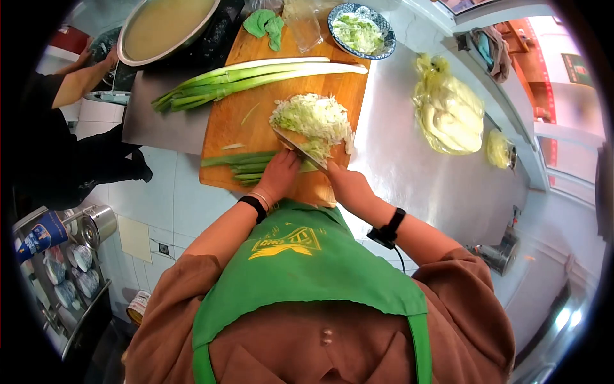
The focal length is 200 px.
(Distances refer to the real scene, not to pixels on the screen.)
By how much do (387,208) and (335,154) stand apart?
0.27m

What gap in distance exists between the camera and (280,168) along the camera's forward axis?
0.47m

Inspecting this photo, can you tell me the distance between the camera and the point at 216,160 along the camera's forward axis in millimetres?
491

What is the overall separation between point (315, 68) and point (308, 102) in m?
0.10

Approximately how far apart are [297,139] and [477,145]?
796 millimetres

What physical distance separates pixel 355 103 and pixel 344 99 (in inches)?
1.53

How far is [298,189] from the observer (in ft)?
1.90

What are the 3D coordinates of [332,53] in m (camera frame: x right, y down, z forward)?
(0.064, -0.427, 0.496)

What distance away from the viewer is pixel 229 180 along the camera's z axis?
1.714ft

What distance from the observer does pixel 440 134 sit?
602 mm

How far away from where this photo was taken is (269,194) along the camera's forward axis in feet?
1.50

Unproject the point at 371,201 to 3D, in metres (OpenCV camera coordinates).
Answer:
(0.121, 0.017, 0.382)

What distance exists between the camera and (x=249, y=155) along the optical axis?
1.674ft

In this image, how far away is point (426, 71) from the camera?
0.56 metres

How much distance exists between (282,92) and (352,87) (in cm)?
21.4

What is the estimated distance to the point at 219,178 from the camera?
1.688ft

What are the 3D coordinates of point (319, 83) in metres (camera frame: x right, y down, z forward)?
(0.025, -0.321, 0.514)

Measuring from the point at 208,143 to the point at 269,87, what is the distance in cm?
23.4
